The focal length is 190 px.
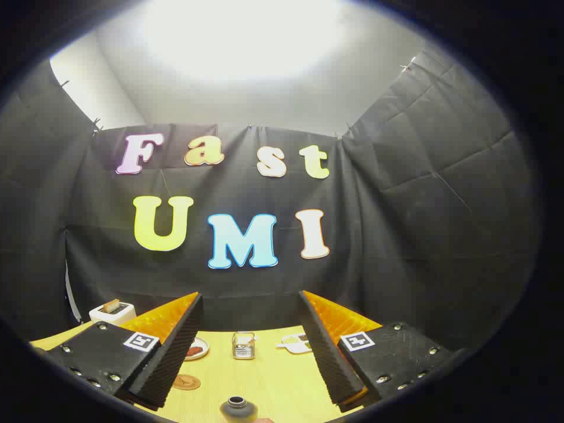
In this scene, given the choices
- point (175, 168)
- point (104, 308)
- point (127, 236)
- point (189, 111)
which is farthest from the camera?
point (189, 111)

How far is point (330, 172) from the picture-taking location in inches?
44.76

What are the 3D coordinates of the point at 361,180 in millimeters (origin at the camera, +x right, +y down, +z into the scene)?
(480, -212, 1080)

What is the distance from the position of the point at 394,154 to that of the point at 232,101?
211.8 cm

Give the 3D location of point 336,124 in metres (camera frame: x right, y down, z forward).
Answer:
(0.793, -1.359, 2.341)

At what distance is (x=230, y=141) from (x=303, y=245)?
79.3cm

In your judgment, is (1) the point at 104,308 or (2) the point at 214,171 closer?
(1) the point at 104,308

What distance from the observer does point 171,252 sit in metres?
0.792

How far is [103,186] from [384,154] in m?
1.638

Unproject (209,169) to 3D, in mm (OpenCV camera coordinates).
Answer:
(-386, -267, 968)

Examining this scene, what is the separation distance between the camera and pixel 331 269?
94.5 centimetres

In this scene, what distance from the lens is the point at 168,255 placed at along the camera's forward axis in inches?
30.87

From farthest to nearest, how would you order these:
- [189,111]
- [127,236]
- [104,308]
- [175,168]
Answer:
[189,111], [175,168], [127,236], [104,308]

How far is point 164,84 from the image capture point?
1.625m

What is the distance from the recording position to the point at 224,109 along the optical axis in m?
2.141

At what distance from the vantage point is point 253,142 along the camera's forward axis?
3.548 ft

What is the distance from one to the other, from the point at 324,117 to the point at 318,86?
54.8 centimetres

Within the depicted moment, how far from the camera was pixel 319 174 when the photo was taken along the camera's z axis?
1114 mm

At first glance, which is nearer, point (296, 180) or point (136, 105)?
point (296, 180)

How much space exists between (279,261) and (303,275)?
0.489 ft

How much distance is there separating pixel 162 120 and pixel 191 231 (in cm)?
256.5

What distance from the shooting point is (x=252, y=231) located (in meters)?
0.911

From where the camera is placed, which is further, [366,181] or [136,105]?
[136,105]
